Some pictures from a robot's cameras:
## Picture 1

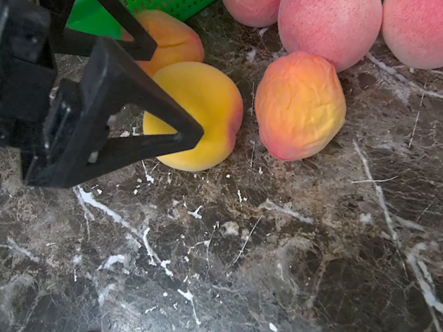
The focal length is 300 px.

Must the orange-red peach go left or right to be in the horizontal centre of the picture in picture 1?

Left.

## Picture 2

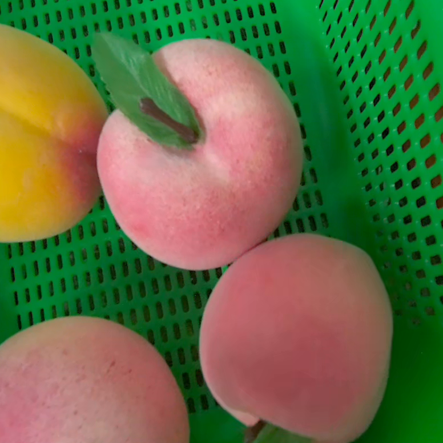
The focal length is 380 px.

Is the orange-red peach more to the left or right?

Left.

